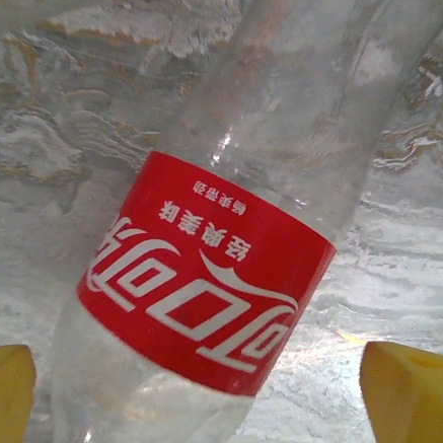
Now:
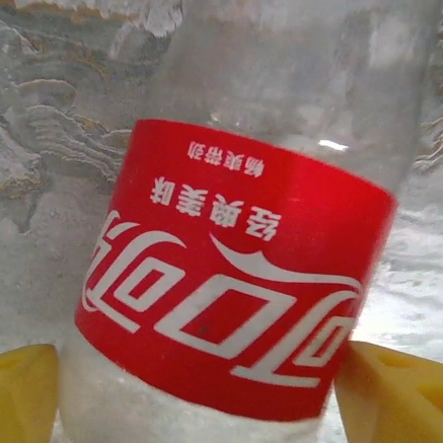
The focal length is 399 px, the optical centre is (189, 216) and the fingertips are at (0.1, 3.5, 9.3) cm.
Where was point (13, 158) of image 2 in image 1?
[60, 153]
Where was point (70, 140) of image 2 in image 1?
[106, 139]
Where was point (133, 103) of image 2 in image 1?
[157, 111]
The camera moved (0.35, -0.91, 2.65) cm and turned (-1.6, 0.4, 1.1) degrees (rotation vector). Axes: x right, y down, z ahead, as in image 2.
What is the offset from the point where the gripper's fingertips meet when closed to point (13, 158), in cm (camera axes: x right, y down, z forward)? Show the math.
Match in image 1: (60, 153)
Lens distortion: small
With the camera's turn undone = (60, 153) rotated by (1.6, -0.4, -1.1) degrees = (55, 144)
Shift in x = 55 - 13 = 42 px
Pixels from centre = 55 - 189 = -134 px
Depth = (focal length * move right - pixels from centre * move ahead) / shift = (399 * 0.35 - (-134) * 2.65) / 42 = (139.65 - (-355.1)) / 42 = 494.75 / 42 = 11.8 cm
Right of the camera = (x - centre x) * depth / focal length = (13 - 189) * 11.8 / 399 = -5.2 cm
Down from the camera = (y - centre y) * depth / focal length = (158 - 216) * 11.8 / 399 = -1.7 cm
Offset = (right, down, depth) - fingertips = (-5.2, -1.7, 11.8) - (0.1, 3.5, 9.3) = (-5.3, -5.2, 2.5) cm
Between the fingers? no
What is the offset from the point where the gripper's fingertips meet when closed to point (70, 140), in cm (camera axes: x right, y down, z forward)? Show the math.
Match in image 1: (106, 139)
Lens distortion: small
With the camera's turn undone = (106, 139) rotated by (1.6, -0.4, -1.1) degrees = (101, 129)
Shift in x = 101 - 70 = 31 px
Pixels from centre = 101 - 189 = -88 px
Depth = (focal length * move right - pixels from centre * move ahead) / shift = (399 * 0.35 - (-88) * 2.65) / 31 = (139.65 - (-233.2)) / 31 = 372.85 / 31 = 12.0 cm
Right of the camera = (x - centre x) * depth / focal length = (70 - 189) * 12.0 / 399 = -3.6 cm
Down from the camera = (y - centre y) * depth / focal length = (140 - 216) * 12.0 / 399 = -2.3 cm
Offset = (right, down, depth) - fingertips = (-3.6, -2.3, 12.0) - (0.1, 3.5, 9.3) = (-3.7, -5.8, 2.7) cm
Between the fingers? no
